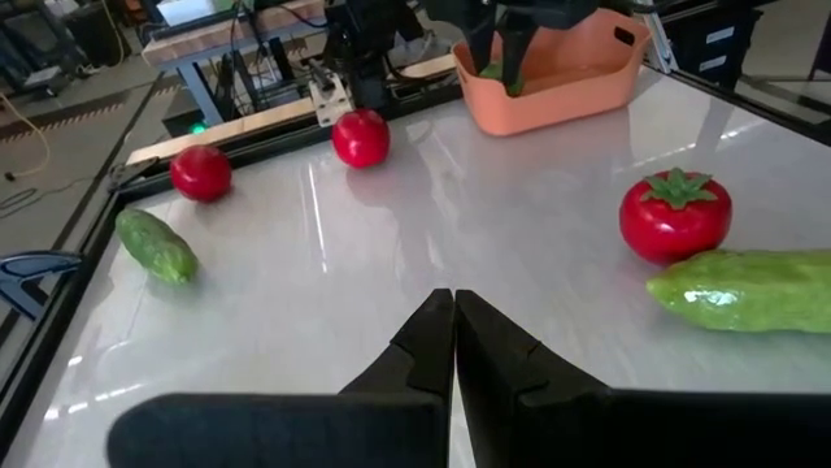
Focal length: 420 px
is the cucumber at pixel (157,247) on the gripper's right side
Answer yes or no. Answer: No
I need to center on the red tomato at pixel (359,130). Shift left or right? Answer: left
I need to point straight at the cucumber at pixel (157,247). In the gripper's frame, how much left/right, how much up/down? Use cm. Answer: 25.9 to the left, 8.9 down
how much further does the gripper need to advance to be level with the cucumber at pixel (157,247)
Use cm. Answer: 27.2
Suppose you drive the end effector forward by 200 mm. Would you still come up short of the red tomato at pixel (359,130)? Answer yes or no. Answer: Yes
